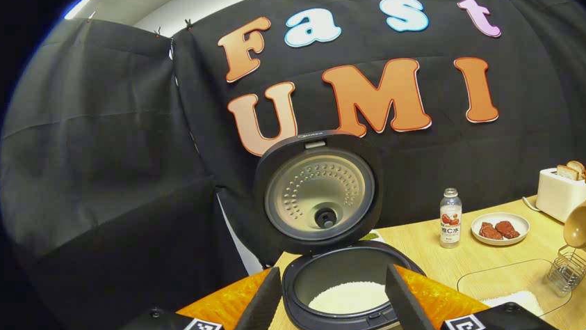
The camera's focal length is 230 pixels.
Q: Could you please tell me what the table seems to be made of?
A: Light-coloured wood
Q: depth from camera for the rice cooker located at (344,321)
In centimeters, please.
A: It's about 21.5 cm away.
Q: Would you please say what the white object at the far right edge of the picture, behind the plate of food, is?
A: A toaster with bread
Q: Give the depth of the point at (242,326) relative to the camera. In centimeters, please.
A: Looks like 7.2 cm.
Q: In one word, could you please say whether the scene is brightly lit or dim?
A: Bright
